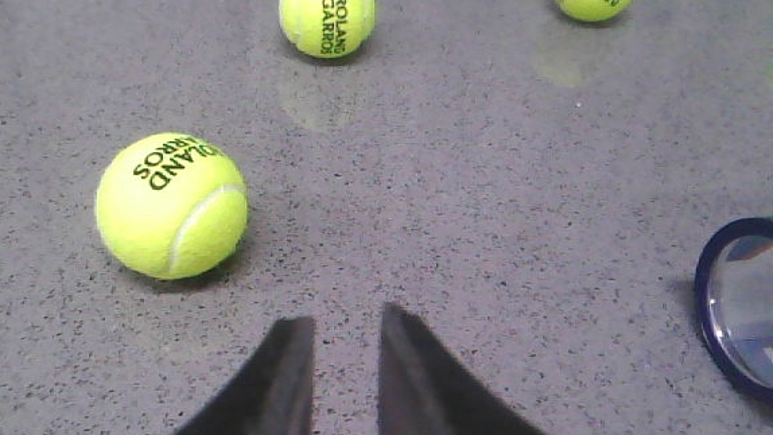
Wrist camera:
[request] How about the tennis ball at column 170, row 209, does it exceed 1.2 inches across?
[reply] Yes.
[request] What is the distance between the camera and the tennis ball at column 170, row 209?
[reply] Close to 11.1 inches.
